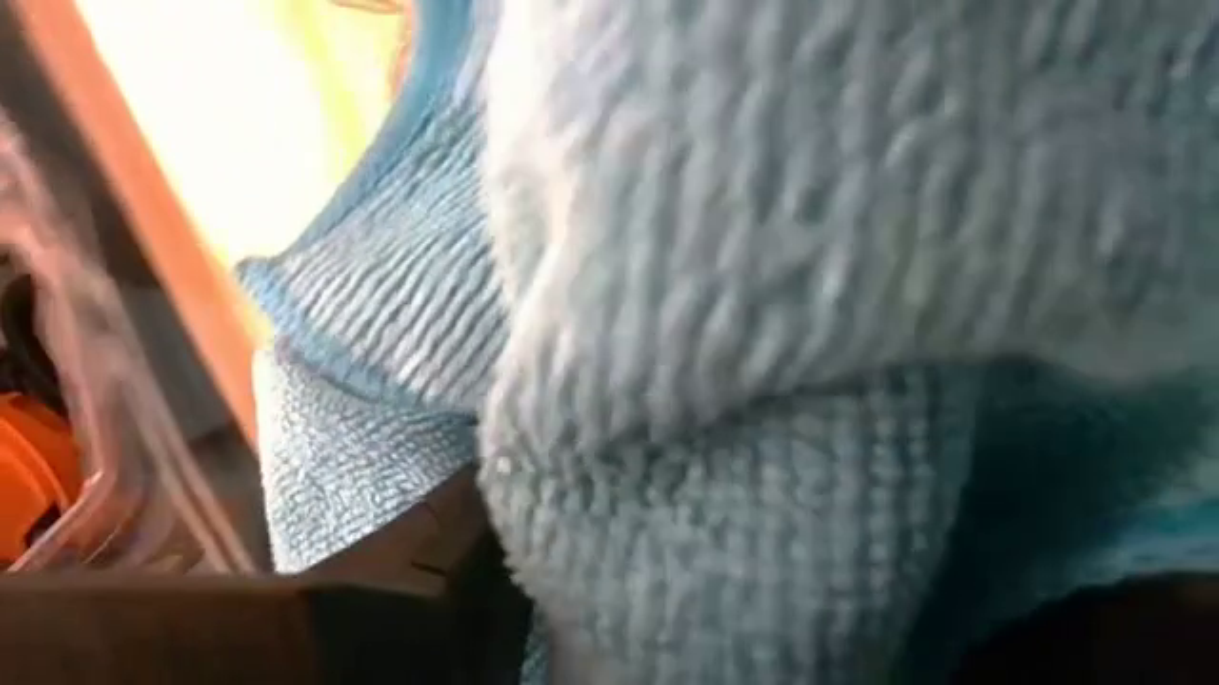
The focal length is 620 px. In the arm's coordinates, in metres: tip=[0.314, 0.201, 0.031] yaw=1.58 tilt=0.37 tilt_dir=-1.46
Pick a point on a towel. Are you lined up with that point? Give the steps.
Towel: at (747, 267)
Going straight down, the gripper lands at: (721, 366)
Error right in the picture ~ 0.017 m
Error up in the picture ~ 0.046 m
Picture right, in the arm's axes = (cos(yaw), sin(yaw)) = (cos(1.58), sin(1.58)) = (-0.009, 1.000)
Picture up, in the arm's axes = (-sin(yaw), cos(yaw)) = (-1.000, -0.009)
Move = error right * picture right + error up * picture up = 0.017 * (-0.009, 1.000) + 0.046 * (-1.000, -0.009) = (-0.046, 0.017) m
Target = tip + move = (0.314, 0.201) + (-0.046, 0.017) = (0.268, 0.218) m
Length of the move = sqrt((-0.046)**2 + 0.017**2) = 0.049 m
Lined up (within 0.02 m)? 0.049 >= 0.02, so no
